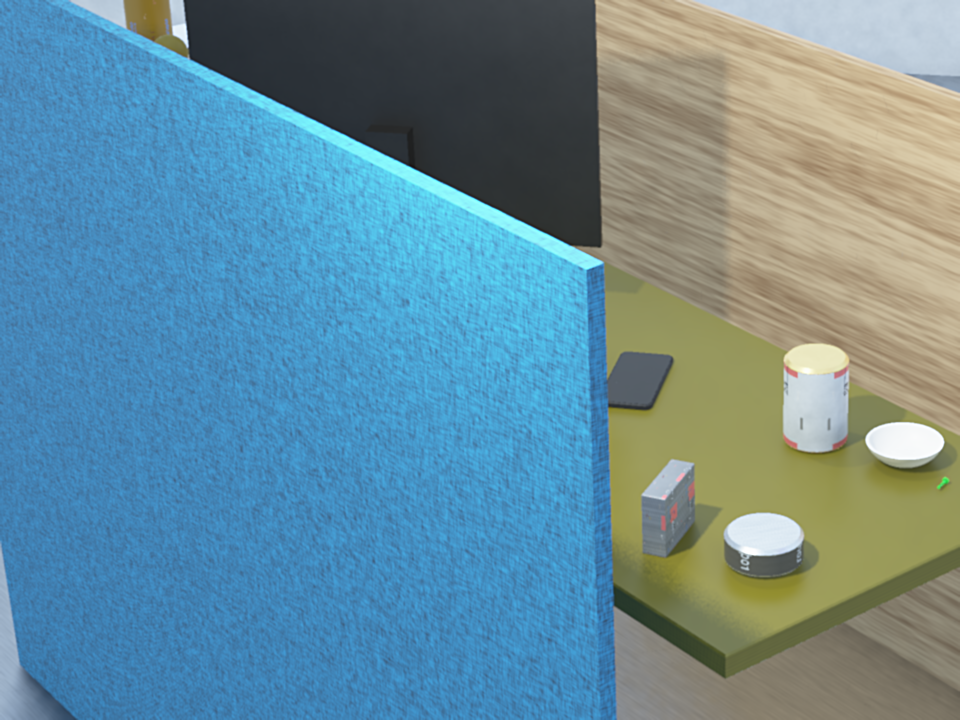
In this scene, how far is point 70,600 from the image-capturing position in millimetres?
3487

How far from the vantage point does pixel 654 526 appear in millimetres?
2633

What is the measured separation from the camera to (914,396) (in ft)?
11.337

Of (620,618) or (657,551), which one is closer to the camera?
(657,551)

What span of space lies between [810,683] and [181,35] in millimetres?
1463

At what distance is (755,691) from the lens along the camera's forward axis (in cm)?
359.5

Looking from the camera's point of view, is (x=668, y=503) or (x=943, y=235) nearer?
(x=668, y=503)

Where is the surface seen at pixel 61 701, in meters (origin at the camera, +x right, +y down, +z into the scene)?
(-0.625, 0.510, 3.649)

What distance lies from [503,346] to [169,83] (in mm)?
629

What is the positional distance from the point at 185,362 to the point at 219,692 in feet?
1.569

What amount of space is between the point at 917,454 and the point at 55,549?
1300 millimetres

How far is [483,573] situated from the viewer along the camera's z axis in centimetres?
247.8

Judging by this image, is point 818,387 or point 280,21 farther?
point 280,21

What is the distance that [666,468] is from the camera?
2.671 m

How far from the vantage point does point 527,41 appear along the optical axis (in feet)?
9.757

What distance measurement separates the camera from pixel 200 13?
307.6 cm

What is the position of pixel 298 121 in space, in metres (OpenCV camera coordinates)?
(-0.188, -0.247, 2.526)

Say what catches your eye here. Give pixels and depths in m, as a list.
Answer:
- box [668, 508]: 2.626 m
- bowl [904, 444]: 2.835 m
